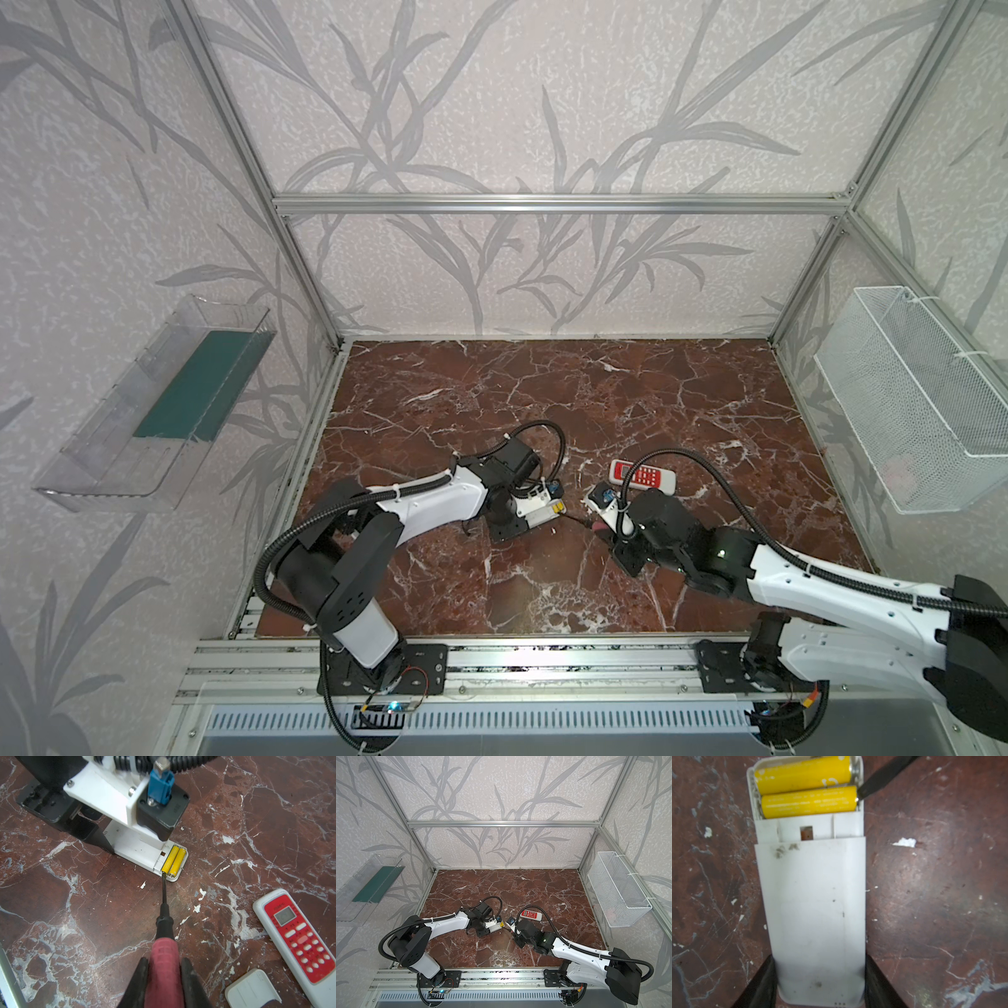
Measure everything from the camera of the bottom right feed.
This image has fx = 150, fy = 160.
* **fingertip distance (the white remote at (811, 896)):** 4.9 centimetres
